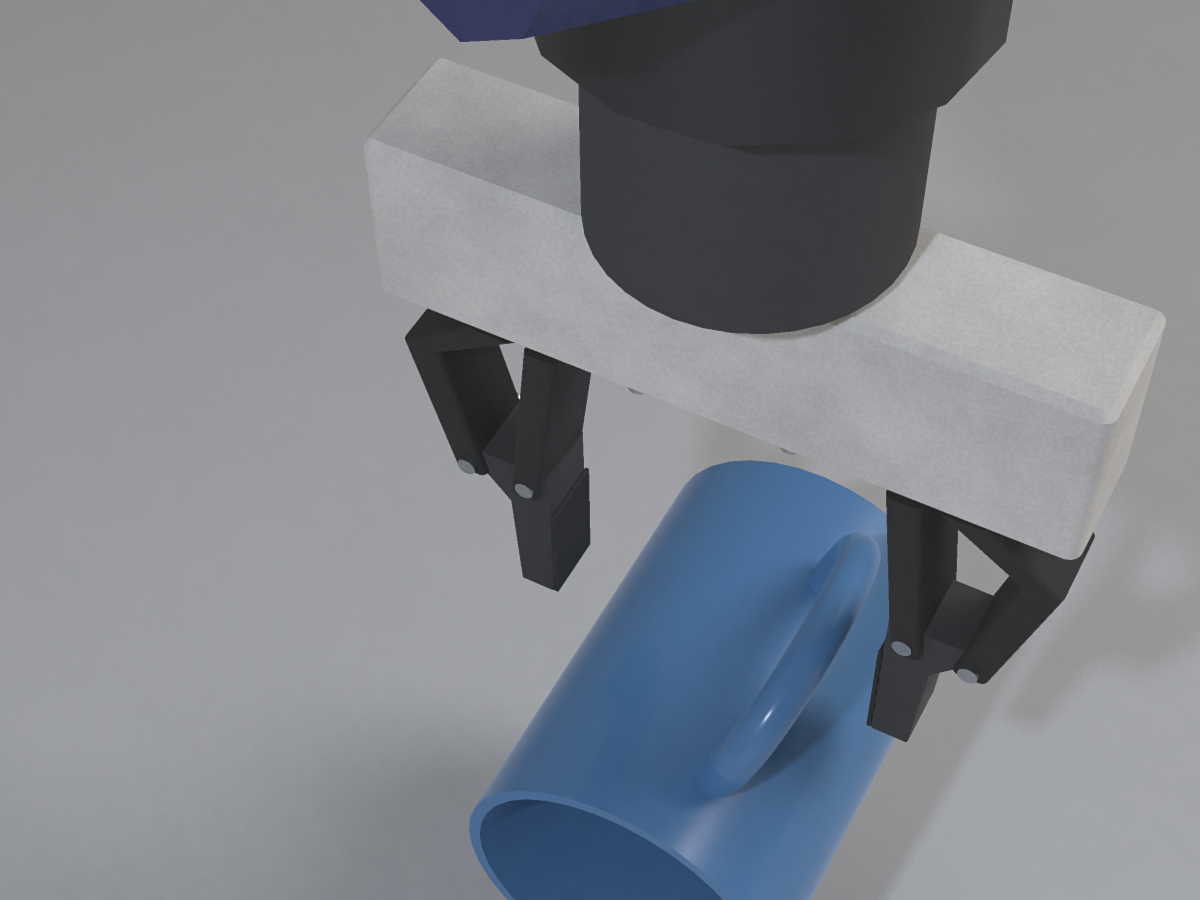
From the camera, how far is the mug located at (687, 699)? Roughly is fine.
roughly 506 mm
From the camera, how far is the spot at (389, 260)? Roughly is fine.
roughly 450 mm
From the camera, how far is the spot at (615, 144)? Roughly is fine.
roughly 372 mm
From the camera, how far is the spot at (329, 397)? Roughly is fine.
roughly 799 mm
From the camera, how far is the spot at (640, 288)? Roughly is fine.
roughly 392 mm
